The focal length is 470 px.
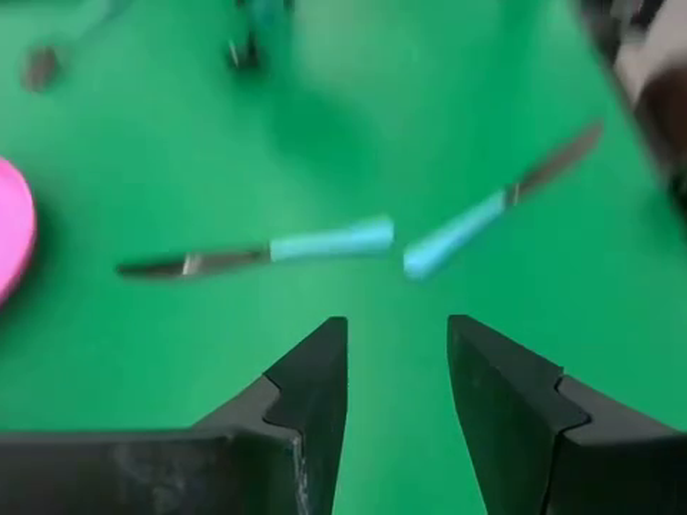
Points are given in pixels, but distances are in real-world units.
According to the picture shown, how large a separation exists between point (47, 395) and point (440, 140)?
0.375 meters

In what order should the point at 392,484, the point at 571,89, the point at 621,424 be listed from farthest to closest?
the point at 571,89 > the point at 392,484 > the point at 621,424

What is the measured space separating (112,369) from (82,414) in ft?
0.114

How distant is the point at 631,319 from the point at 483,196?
0.146 m

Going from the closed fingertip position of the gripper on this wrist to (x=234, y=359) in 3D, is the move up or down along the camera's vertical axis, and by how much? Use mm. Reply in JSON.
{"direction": "down", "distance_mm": 55}

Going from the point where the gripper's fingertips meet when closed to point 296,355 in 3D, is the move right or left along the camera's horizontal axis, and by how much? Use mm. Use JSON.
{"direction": "left", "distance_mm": 21}

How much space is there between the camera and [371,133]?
43.1cm

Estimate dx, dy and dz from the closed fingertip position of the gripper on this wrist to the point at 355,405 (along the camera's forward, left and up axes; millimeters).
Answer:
(210, 5, -82)

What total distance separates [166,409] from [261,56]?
0.357m

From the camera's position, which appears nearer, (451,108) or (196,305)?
(196,305)

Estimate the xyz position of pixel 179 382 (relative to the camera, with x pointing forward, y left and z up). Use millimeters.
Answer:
(336, 118, -90)

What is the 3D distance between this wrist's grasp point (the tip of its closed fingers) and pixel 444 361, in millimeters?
233

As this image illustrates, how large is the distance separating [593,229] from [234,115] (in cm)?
34.0

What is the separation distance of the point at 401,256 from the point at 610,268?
0.528 ft

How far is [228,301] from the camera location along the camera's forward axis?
0.363 meters

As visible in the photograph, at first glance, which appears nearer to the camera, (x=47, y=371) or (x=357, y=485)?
(x=357, y=485)

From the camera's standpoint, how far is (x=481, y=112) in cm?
43.3

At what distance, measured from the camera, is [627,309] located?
0.334 meters

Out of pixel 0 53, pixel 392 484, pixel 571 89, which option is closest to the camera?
pixel 392 484

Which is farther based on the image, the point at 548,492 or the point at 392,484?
the point at 392,484

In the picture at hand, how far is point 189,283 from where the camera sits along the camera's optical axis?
14.64 inches

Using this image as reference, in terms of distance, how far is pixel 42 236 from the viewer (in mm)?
405

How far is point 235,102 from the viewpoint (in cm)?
46.3

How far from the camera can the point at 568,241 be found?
36.3 centimetres

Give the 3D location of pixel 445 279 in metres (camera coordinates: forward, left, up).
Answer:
(0.357, -0.079, -0.017)

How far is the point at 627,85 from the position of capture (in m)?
0.449

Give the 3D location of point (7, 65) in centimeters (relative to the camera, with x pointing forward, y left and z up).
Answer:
(51.2, 36.6, 21.0)
